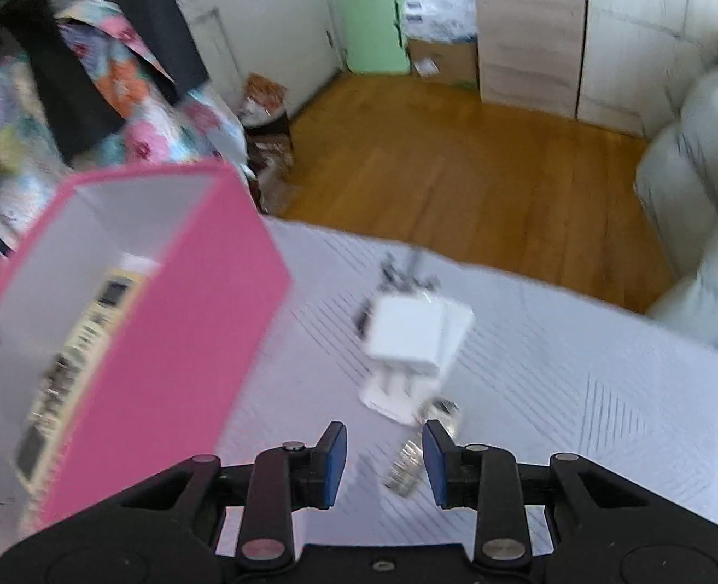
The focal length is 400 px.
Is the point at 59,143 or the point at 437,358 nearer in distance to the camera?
the point at 437,358

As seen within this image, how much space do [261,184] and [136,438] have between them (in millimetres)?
1392

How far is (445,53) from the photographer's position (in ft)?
5.71

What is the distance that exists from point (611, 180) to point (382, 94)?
121.1cm

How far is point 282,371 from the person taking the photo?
0.856 ft

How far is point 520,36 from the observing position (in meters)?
1.40

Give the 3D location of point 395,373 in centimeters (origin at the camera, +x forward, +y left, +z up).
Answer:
(24.3, -2.2, -4.9)

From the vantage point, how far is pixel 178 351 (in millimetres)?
198

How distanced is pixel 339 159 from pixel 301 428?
1.56m

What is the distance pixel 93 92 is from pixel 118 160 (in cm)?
21.1

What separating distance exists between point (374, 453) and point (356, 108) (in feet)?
6.47

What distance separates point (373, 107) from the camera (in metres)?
1.89

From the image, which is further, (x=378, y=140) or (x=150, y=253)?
(x=378, y=140)

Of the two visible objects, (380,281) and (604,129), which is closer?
(380,281)

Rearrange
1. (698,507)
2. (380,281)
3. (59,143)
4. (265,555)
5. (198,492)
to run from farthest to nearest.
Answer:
(59,143), (380,281), (698,507), (198,492), (265,555)

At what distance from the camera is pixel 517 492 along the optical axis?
0.07m

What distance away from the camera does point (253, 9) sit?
1488 mm

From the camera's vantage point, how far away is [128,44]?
29.59 inches

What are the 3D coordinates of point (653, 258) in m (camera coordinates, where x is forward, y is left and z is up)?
(1.083, -0.957, 0.140)

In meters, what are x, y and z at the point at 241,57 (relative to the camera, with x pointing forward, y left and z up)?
(1.541, 0.521, 1.046)

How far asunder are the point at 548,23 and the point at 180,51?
1.41m

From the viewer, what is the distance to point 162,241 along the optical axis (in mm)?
320

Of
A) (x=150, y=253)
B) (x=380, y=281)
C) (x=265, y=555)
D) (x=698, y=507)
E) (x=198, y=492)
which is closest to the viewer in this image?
(x=265, y=555)
